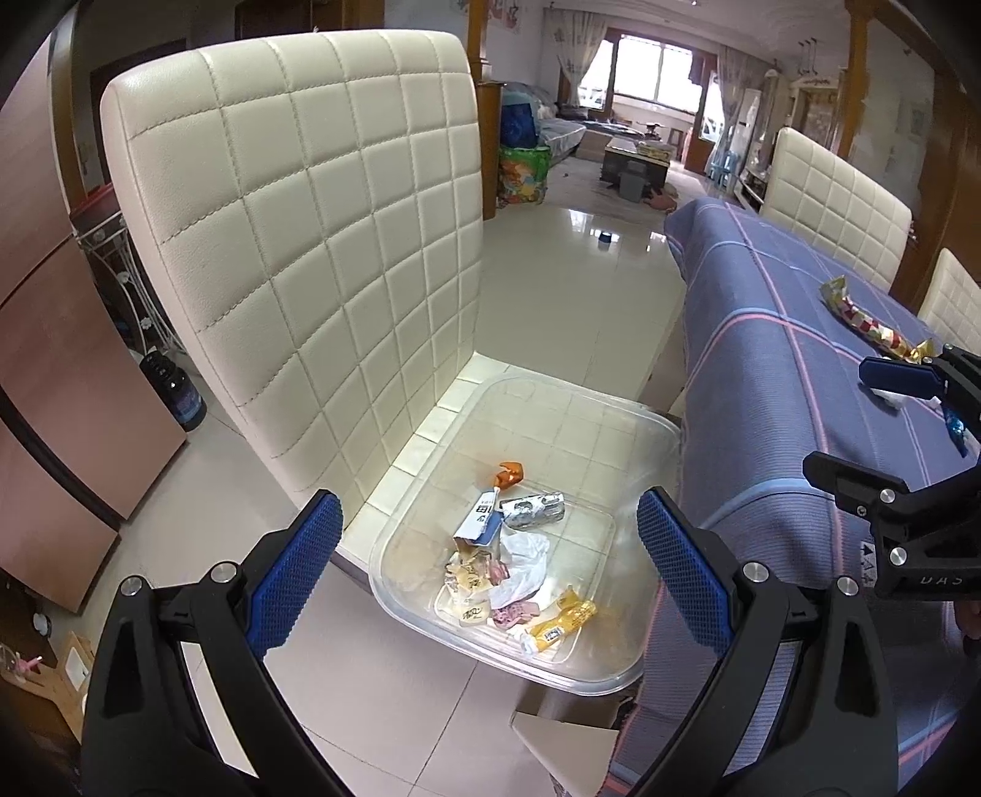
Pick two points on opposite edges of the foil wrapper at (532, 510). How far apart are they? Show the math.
Real size ≈ 7.4 cm
Edges: (503, 517), (564, 504)
Size in the image = √((564 - 503)² + (517 - 504)²) = 62 px
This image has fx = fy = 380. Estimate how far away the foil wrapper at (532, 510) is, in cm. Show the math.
Depth = focal length × real size / size in the image = 380 × 7.4 / 62 = 45.4 cm
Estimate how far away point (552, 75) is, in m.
4.034
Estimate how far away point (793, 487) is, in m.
0.143
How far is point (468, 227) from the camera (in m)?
0.435
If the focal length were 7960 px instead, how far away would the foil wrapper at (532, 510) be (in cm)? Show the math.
Depth = focal length × real size / size in the image = 7960 × 7.4 / 62 = 950.1 cm
